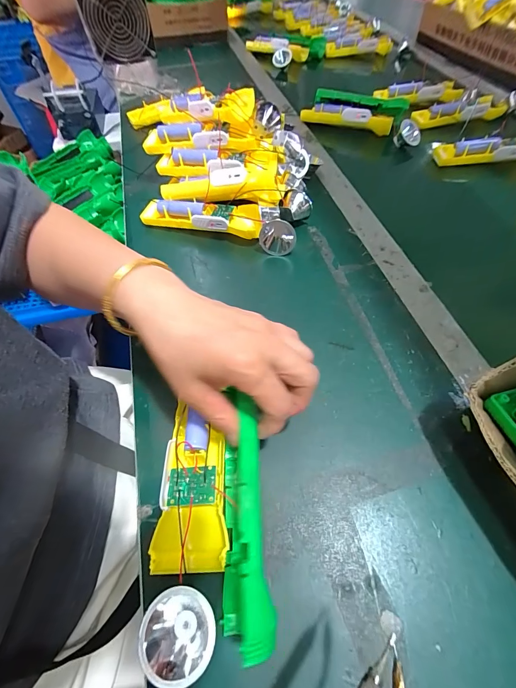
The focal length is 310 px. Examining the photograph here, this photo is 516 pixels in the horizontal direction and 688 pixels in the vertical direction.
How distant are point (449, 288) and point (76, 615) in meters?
0.637

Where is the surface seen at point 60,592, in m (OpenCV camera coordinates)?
(-0.159, 0.200, 0.247)

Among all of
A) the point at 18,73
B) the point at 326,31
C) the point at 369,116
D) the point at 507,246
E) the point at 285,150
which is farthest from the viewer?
the point at 18,73

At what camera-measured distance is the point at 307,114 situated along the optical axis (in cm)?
58.0

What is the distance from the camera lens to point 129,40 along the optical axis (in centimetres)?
60.7

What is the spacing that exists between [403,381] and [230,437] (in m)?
0.179

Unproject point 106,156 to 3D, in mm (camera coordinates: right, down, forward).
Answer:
(-354, -439, 717)

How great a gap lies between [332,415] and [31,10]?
1.534 meters

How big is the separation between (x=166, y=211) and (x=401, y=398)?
36.0 cm

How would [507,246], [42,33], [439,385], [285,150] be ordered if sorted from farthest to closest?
[42,33] → [507,246] → [285,150] → [439,385]

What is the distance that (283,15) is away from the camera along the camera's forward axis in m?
0.942

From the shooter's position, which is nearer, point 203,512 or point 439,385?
point 203,512

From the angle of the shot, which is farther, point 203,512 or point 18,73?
point 18,73

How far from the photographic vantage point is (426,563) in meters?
0.219

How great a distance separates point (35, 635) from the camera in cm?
23.0

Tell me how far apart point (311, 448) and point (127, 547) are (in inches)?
7.56

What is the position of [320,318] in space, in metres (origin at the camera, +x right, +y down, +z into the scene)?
(0.069, -0.028, 0.341)

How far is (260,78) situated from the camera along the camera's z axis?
29.67 inches

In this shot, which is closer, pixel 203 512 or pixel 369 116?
pixel 203 512

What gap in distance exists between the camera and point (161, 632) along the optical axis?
19.6 cm

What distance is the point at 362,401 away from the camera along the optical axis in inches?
11.24

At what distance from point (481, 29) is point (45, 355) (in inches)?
41.67

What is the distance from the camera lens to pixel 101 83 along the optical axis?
3.212 feet
